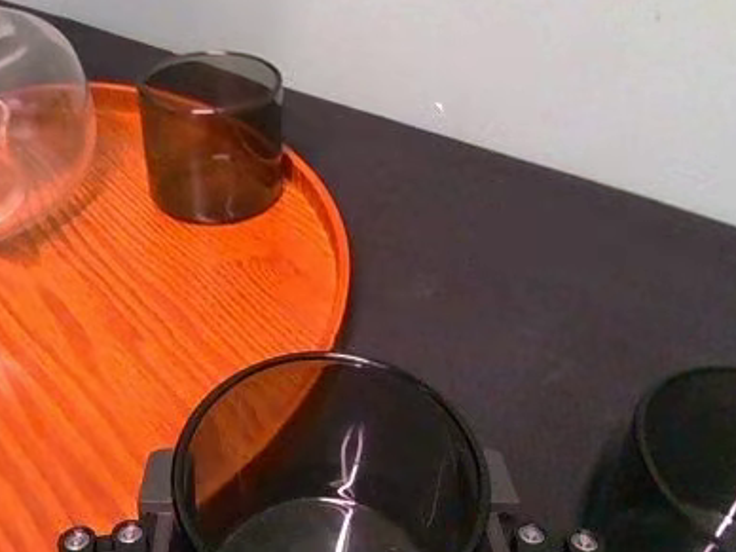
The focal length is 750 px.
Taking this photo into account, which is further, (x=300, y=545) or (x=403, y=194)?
(x=403, y=194)

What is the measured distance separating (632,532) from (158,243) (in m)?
0.226

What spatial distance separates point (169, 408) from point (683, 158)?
28.2 cm

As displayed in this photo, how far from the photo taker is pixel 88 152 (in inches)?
13.46

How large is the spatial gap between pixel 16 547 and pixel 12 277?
133mm

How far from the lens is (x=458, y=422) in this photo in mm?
178

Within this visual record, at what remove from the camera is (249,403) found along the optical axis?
0.183 metres

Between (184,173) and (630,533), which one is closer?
(630,533)

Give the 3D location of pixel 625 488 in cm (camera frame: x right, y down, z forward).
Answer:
(6.3, 5.3, 19.3)

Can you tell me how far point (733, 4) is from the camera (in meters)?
0.342

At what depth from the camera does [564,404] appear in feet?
0.896

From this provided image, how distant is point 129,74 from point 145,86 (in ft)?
0.594

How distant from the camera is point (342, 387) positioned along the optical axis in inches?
7.46

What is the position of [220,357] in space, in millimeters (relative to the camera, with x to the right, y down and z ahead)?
(-55, 30, 275)

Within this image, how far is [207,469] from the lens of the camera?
17.8 cm

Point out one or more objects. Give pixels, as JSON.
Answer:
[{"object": "glass", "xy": [331, 484]}]

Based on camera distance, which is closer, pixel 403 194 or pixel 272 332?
pixel 272 332

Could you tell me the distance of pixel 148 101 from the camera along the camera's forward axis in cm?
32.0
